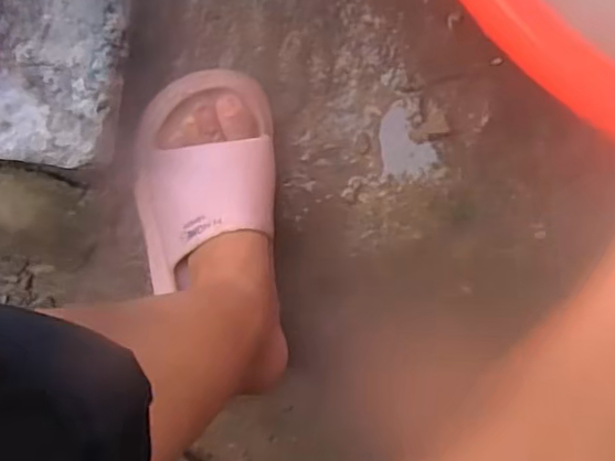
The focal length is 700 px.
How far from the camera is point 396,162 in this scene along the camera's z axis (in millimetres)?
569

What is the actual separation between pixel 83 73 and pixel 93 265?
0.199m

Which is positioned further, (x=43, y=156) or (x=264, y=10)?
(x=264, y=10)

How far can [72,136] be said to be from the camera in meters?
0.445

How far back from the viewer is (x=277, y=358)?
1.667ft

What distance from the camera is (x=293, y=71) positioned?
549 millimetres

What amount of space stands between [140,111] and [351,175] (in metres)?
0.176

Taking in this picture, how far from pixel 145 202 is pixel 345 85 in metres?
0.184

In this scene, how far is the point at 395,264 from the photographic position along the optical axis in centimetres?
58.2

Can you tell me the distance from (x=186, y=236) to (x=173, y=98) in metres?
0.102

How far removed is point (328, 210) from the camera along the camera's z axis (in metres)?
0.573

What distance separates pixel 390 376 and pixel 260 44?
288 mm

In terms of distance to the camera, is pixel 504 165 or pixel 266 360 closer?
pixel 266 360

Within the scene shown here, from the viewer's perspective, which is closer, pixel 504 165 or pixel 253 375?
pixel 253 375

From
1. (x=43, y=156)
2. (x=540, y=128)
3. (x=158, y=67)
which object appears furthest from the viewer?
(x=540, y=128)

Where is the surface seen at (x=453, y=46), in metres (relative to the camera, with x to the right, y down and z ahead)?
(0.112, -0.145, 0.557)

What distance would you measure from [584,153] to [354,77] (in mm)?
186

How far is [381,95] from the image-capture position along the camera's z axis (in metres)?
0.560

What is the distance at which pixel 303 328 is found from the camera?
1.927ft

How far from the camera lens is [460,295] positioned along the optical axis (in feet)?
1.926

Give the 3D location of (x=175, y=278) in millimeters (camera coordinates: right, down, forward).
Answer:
(-102, 36, 527)

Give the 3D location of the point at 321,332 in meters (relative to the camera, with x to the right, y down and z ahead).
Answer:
(0.009, 0.083, 0.586)

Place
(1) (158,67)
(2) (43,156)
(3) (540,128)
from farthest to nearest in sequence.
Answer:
(3) (540,128) > (1) (158,67) > (2) (43,156)
